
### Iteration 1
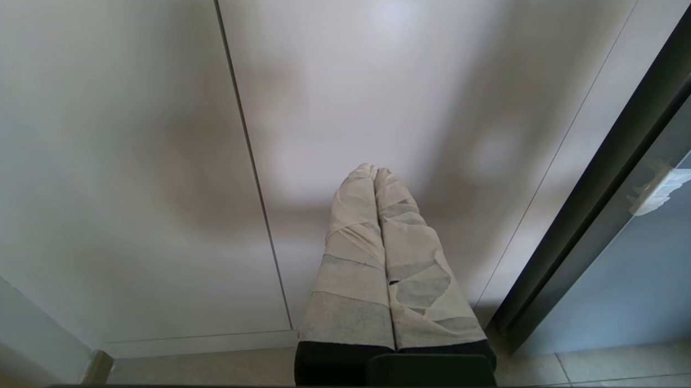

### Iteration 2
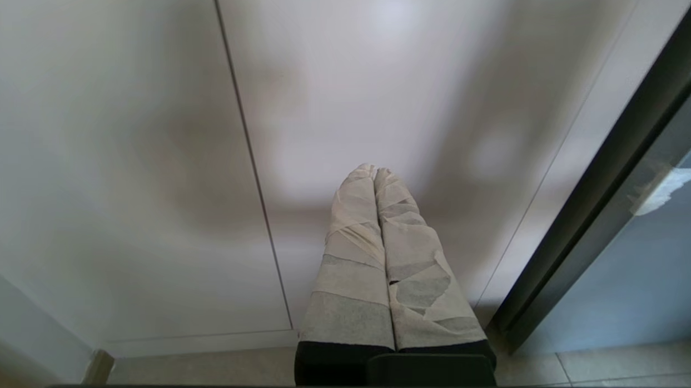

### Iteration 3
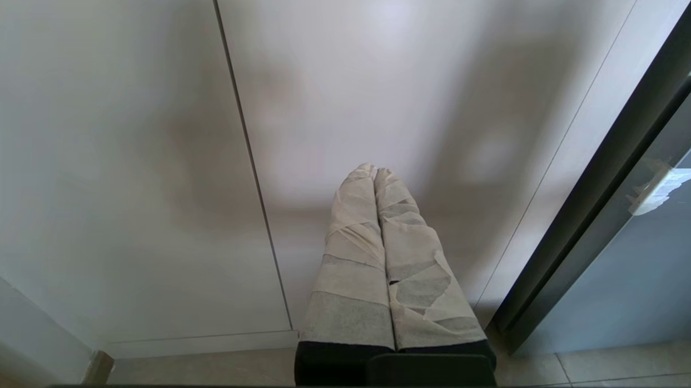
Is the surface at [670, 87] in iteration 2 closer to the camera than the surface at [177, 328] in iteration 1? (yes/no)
yes

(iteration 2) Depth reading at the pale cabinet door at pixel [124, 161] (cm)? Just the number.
48.2


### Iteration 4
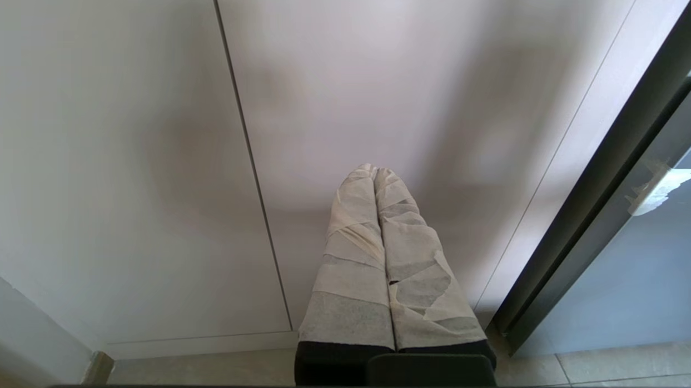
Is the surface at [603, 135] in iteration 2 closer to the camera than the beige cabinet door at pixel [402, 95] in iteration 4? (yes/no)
no

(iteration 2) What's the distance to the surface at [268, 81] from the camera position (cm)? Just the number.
41.8

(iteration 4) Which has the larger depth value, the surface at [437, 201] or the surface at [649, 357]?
surface at [649, 357]

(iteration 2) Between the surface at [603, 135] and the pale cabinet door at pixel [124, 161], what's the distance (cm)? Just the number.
67.8

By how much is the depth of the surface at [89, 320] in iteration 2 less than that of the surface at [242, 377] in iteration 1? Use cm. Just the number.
15.5

